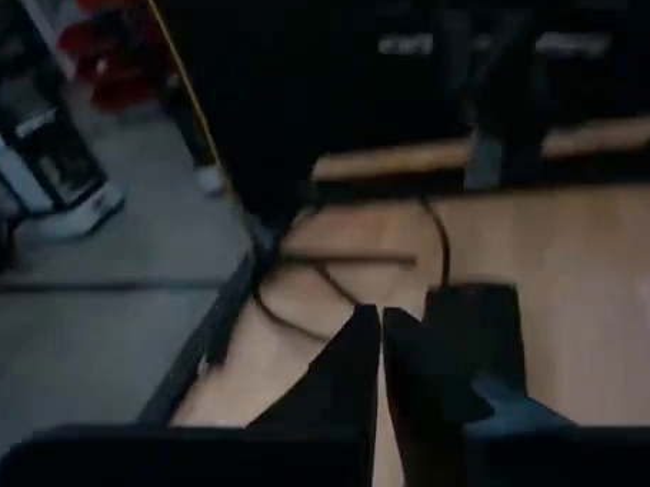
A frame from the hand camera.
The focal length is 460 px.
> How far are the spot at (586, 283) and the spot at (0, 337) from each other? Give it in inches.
It comes to 104.7 in.
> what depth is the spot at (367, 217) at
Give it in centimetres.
Roughly 72.4 cm from the viewpoint.
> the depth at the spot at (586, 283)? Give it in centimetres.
Looks like 49.6 cm.
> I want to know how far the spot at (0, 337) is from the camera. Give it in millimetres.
It's roughly 2309 mm from the lens.
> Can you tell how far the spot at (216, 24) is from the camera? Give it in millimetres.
Estimated at 1245 mm.
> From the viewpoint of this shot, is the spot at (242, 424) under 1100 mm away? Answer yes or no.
yes
